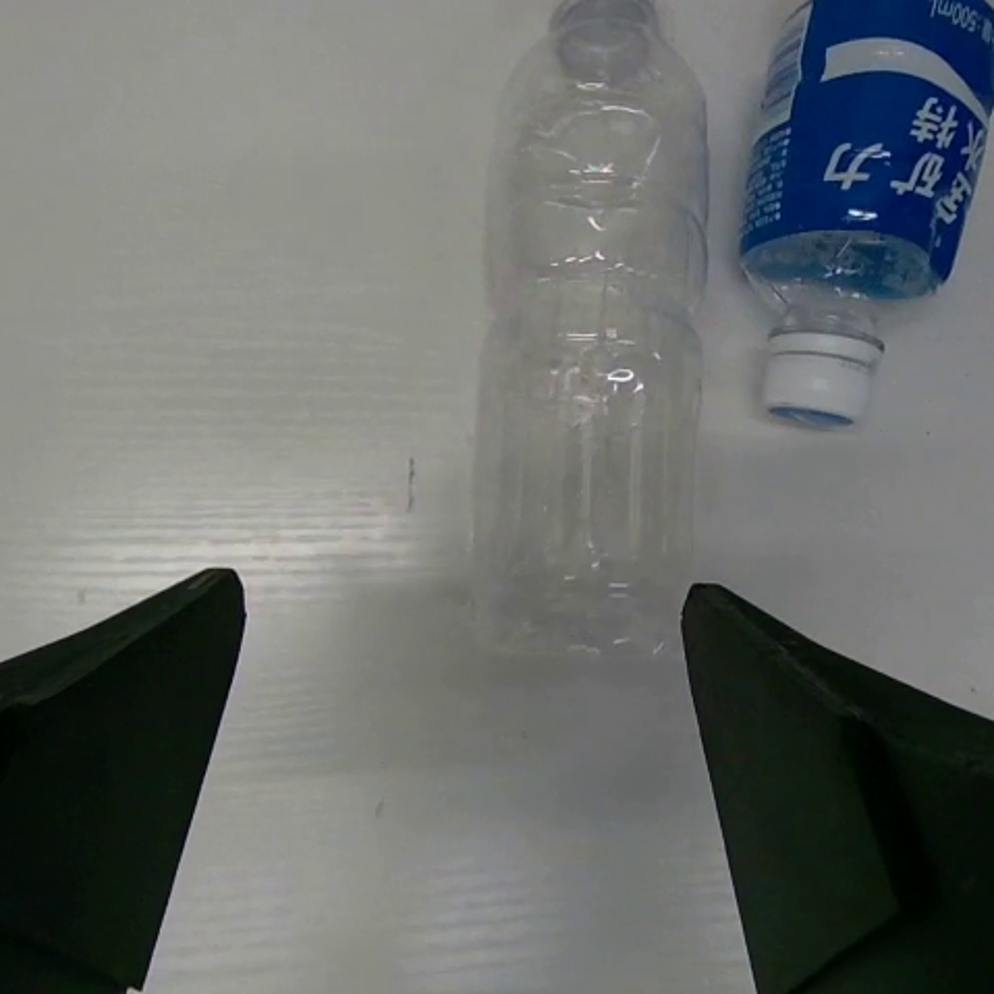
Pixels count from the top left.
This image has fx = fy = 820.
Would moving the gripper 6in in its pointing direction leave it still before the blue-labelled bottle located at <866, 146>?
no
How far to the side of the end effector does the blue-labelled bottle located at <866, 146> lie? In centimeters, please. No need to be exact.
right by 10cm
